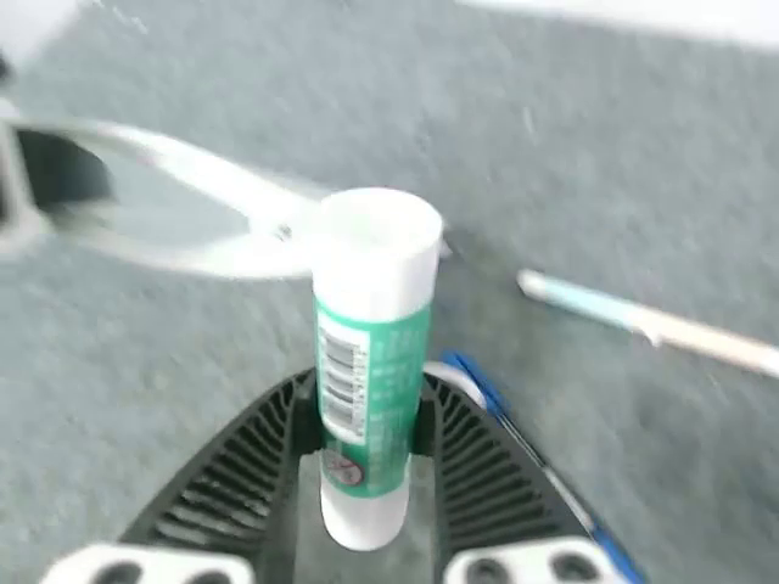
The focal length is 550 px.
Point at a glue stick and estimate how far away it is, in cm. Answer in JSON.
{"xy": [371, 341], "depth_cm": 9.9}
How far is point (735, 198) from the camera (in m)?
0.33
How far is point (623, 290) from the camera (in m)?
0.31
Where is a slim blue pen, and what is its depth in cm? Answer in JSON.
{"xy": [477, 377], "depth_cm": 30.0}
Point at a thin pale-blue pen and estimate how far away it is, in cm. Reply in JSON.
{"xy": [633, 318], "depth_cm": 30.1}
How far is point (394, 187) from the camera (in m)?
0.38
